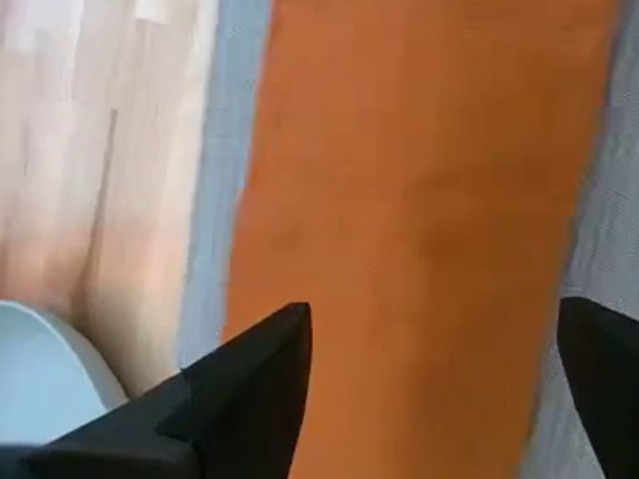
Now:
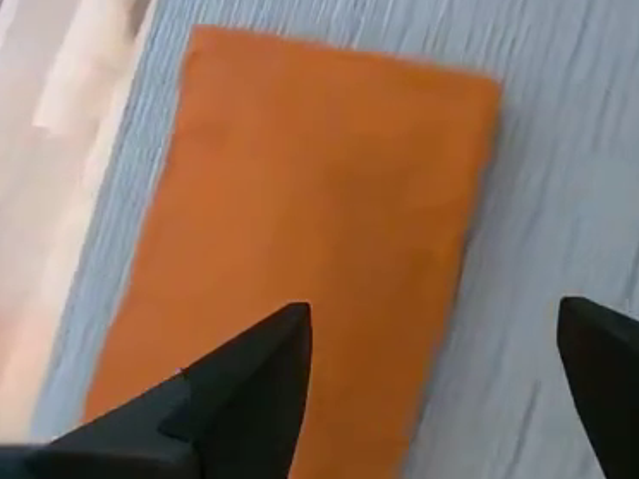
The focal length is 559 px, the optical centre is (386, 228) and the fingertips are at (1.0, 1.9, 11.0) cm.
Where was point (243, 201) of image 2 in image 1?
[356, 50]
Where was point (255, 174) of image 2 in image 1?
[365, 18]
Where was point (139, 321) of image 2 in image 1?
[267, 193]
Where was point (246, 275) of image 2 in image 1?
[368, 128]
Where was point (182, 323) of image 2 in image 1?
[309, 189]
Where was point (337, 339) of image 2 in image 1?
[469, 173]
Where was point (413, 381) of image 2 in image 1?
[562, 209]
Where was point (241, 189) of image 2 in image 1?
[352, 38]
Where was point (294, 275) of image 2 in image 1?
[419, 118]
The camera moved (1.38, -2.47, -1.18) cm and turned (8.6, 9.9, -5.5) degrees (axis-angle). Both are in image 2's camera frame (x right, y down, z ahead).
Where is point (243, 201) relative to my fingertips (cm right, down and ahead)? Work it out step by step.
In image 1: (356, 50)
Lens distortion: small
With the camera's turn undone = (356, 50) rotated by (-8.6, -9.9, 5.5) degrees = (273, 129)
Parallax in y = 129 − 201 = -72 px
Pixels from centre = 129 − 228 = -99 px
Depth = (focal length × move down − pixels from centre × move ahead) ÷ parallax = (559 × (-2.47) − (-99) × (-1.18)) ÷ (-72) = (-1380.73 − 116.82) ÷ (-72) = -1497.55 ÷ (-72) = 20.8 cm
Right of the camera = (x − centre x) × depth ÷ focal length = (243 − 386) × 20.8 ÷ 559 = -5.3 cm
Down from the camera = (y − centre y) × depth ÷ focal length = (201 − 228) × 20.8 ÷ 559 = -1.0 cm
From the fingertips = (right, down, depth) − fingertips = (-5.3, -1.0, 20.8) − (1.0, 1.9, 11.0) = (-6.3, -2.9, 9.8) cm
Between the fingers? no
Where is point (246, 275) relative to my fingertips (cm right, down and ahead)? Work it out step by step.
In image 1: (368, 128)
Lens distortion: small
With the camera's turn undone = (368, 128) rotated by (-8.6, -9.9, 5.5) degrees = (277, 206)
Parallax in y = 206 − 275 = -69 px
Pixels from centre = 206 − 228 = -22 px
Depth = (focal length × move down − pixels from centre × move ahead) ÷ parallax = (559 × (-2.47) − (-22) × (-1.18)) ÷ (-69) = (-1380.73 − 25.96) ÷ (-69) = -1406.69 ÷ (-69) = 20.4 cm
Right of the camera = (x − centre x) × depth ÷ focal length = (246 − 386) × 20.4 ÷ 559 = -5.1 cm
Down from the camera = (y − centre y) × depth ÷ focal length = (275 − 228) × 20.4 ÷ 559 = 1.7 cm
From the fingertips = (right, down, depth) − fingertips = (-5.1, 1.7, 20.4) − (1.0, 1.9, 11.0) = (-6.1, -0.2, 9.4) cm
Between the fingers? no
